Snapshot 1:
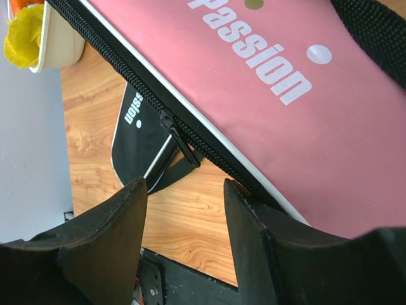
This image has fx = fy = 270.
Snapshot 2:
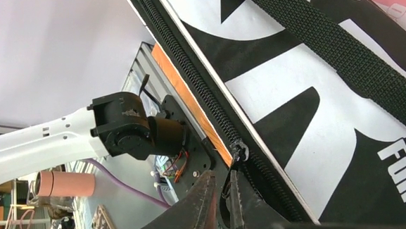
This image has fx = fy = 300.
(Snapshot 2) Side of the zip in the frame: right.
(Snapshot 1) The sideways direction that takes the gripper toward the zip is left.
